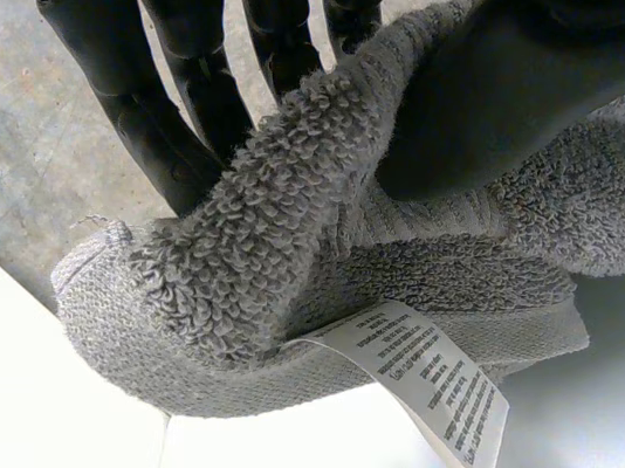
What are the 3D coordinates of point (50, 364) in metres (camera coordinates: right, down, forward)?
(-0.279, 0.140, 0.504)

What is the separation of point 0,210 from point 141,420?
0.981 feet

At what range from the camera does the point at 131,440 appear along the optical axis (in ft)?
1.675

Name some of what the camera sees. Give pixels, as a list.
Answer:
- white printed care label [432,396]

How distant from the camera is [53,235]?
1.879ft

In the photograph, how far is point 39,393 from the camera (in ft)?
1.502

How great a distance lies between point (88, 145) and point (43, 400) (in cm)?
28.7

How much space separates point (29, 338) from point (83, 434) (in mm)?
124

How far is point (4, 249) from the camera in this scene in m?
0.565

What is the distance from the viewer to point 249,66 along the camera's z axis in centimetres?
57.8

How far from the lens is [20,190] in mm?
555

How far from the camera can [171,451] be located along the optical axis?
52.1cm

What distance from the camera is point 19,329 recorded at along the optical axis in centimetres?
50.4

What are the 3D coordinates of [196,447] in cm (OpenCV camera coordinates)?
(-12.2, 22.5, 48.9)

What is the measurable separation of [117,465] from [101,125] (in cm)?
37.5
